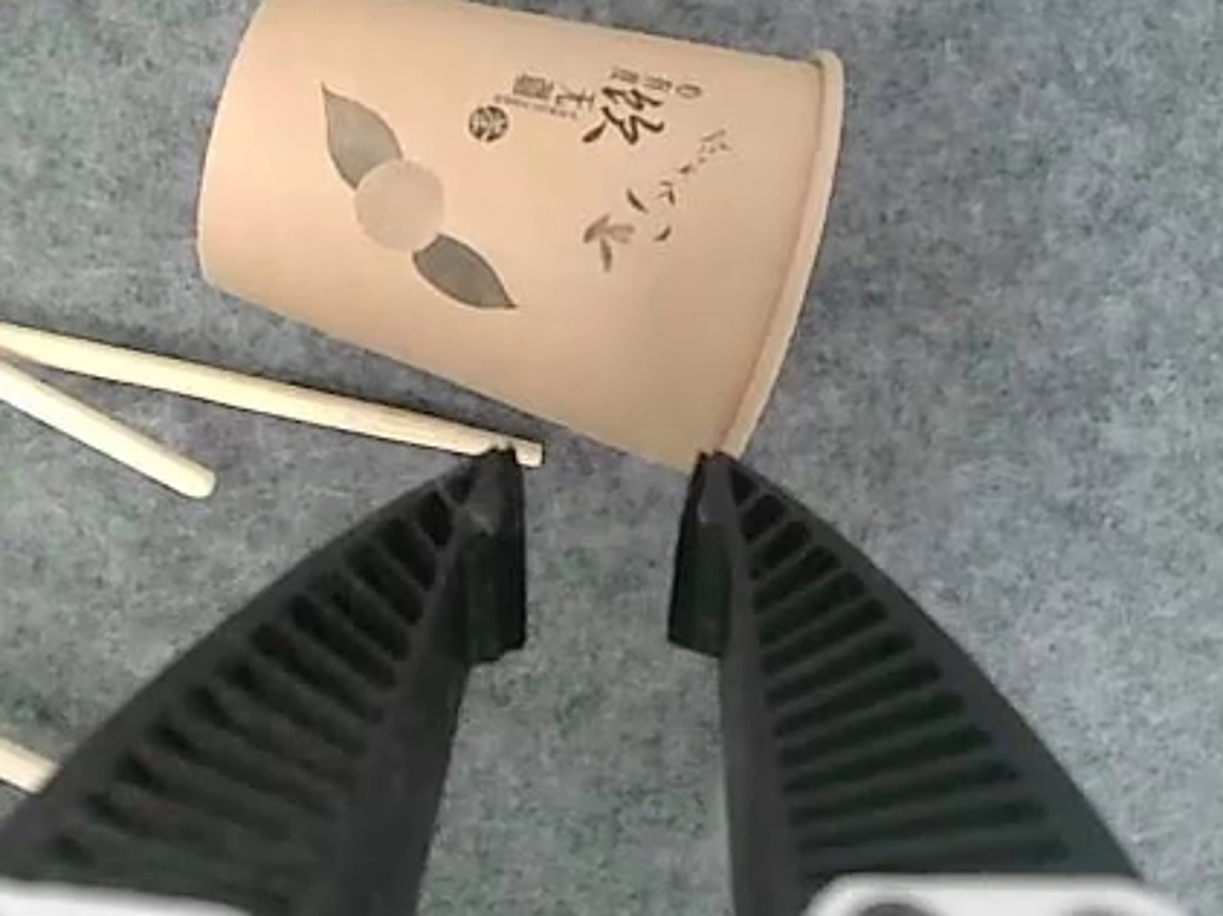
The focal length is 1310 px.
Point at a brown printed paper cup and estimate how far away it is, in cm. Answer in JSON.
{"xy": [554, 215], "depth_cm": 17.9}
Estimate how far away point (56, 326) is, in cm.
23.1
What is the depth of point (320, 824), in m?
0.086
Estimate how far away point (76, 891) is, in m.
0.077
